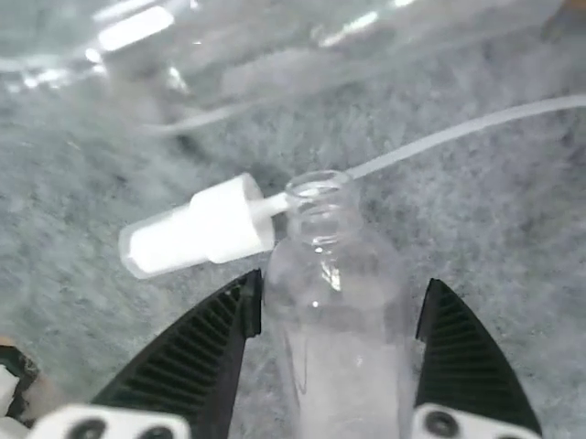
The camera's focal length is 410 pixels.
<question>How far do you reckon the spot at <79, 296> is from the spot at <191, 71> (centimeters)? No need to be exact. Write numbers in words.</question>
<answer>ten centimetres</answer>
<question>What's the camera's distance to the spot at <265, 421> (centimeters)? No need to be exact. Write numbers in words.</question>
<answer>eighteen centimetres</answer>
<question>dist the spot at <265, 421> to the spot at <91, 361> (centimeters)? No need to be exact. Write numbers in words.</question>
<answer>eight centimetres</answer>
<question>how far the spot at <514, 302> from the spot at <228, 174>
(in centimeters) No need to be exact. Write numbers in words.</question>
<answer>eleven centimetres</answer>
